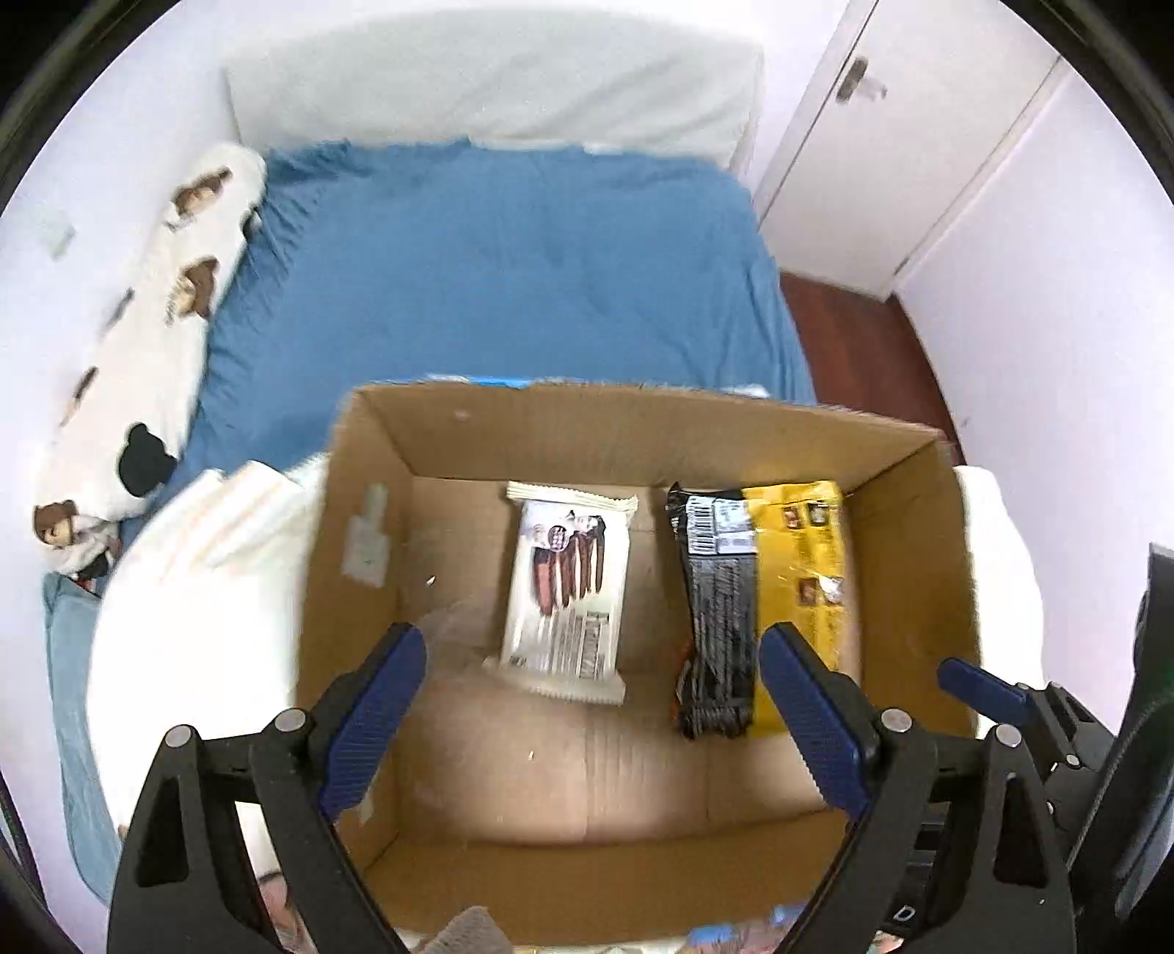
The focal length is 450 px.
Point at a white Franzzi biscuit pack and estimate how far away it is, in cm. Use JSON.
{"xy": [560, 643], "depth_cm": 22.8}
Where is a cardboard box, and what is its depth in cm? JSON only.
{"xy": [593, 826], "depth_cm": 22.1}
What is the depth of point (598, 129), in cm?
94.2
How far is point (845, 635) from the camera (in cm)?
26.9
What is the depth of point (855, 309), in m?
1.62
